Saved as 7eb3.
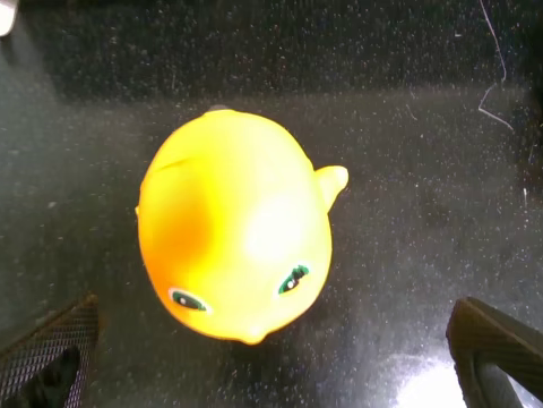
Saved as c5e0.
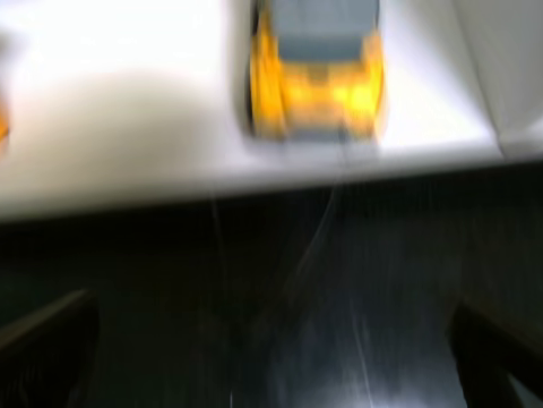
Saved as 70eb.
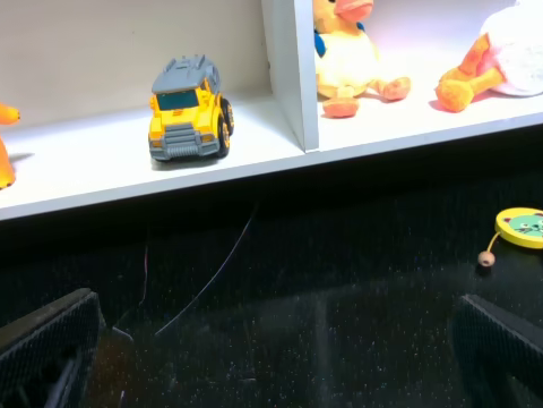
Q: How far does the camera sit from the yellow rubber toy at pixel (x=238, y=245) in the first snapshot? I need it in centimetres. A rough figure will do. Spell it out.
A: Nine centimetres
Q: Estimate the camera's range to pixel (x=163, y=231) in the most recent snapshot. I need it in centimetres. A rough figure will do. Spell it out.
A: Thirty-nine centimetres
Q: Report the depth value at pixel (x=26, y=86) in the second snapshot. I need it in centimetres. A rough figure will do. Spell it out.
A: Twenty centimetres
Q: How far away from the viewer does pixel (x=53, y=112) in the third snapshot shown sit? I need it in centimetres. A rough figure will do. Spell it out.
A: Forty-four centimetres
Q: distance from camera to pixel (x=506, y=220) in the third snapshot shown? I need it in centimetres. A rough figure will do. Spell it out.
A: Thirty-two centimetres
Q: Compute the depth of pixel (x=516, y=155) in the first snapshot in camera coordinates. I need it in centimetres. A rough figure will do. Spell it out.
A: Twenty-four centimetres
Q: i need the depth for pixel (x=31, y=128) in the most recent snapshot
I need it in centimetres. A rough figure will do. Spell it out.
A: Forty-four centimetres
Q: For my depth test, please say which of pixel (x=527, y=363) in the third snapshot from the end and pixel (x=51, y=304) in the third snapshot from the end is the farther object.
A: Pixel (x=51, y=304) in the third snapshot from the end
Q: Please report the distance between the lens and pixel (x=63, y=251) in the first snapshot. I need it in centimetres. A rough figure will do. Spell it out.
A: Twenty-four centimetres
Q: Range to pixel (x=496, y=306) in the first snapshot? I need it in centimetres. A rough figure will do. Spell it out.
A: Twenty-one centimetres
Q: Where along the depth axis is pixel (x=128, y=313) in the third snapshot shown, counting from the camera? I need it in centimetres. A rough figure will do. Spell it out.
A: Thirty centimetres
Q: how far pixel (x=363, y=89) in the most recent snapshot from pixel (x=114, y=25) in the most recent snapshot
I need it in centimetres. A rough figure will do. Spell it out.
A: Twenty-eight centimetres
